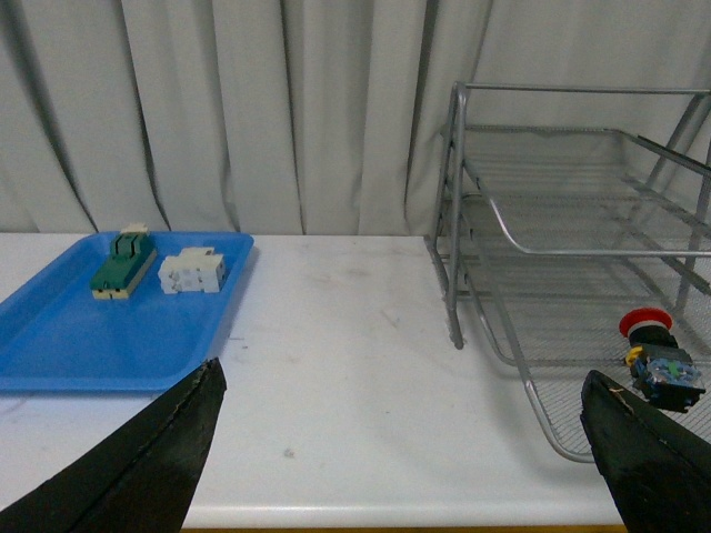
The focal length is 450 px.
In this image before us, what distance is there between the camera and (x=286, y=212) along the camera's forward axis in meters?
0.715

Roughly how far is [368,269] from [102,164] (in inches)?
16.92

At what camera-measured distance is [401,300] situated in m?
0.586

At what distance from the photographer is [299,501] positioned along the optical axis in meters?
0.347

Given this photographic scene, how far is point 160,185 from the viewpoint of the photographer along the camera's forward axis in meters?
0.680

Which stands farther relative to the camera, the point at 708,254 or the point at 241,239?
the point at 241,239

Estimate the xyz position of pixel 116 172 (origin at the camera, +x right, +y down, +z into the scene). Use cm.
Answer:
(-36.4, -15.3, 67.0)

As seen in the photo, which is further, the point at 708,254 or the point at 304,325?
the point at 304,325

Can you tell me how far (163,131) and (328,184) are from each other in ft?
0.815

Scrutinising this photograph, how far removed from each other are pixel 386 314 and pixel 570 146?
38.0 centimetres

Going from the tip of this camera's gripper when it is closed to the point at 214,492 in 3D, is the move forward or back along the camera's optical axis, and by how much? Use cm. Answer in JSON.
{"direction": "forward", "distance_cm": 25.1}

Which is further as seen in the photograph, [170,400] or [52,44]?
[52,44]

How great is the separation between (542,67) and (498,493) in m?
0.535

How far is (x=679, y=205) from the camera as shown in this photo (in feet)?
1.701

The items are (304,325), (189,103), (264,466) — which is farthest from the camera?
(189,103)

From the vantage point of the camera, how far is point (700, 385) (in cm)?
29.4

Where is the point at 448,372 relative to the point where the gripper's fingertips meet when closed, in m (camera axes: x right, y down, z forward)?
(0.090, 0.085, 0.371)

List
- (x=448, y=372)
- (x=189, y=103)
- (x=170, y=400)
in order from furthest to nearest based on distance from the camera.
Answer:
(x=189, y=103), (x=448, y=372), (x=170, y=400)

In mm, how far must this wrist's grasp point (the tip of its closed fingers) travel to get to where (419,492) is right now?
300

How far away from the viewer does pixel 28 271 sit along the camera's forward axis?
0.637 m

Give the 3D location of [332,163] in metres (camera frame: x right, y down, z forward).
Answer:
(-0.034, -0.165, 0.670)

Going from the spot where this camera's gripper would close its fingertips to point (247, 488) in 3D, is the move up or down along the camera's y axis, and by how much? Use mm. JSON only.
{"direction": "down", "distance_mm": 152}

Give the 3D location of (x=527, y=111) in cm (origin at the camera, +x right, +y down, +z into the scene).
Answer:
(24.5, -23.0, 62.7)

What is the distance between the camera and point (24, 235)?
0.729m

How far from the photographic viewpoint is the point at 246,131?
632 mm

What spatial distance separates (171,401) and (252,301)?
1.670ft

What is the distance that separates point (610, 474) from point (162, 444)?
0.280 feet
